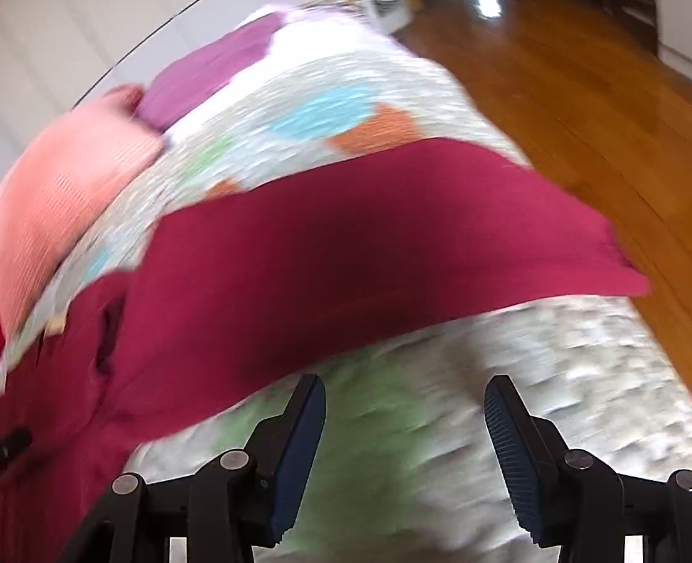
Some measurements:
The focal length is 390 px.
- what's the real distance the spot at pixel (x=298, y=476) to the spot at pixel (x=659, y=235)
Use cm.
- The actual distance between the spot at pixel (x=298, y=476) and the spot at pixel (x=659, y=235) is close to 83.4 centimeters.
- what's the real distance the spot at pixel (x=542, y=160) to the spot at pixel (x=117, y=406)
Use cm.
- The actual distance between the spot at pixel (x=542, y=160) and the spot at pixel (x=117, y=406) is close to 98.2 centimeters.
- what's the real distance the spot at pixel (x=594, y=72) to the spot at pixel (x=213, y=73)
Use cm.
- The actual distance between the spot at pixel (x=594, y=72) and the spot at pixel (x=213, y=73) is close to 118.4 centimeters.
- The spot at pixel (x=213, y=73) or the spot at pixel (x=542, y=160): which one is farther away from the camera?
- Between the spot at pixel (x=213, y=73) and the spot at pixel (x=542, y=160), the greater distance from the camera belongs to the spot at pixel (x=542, y=160).
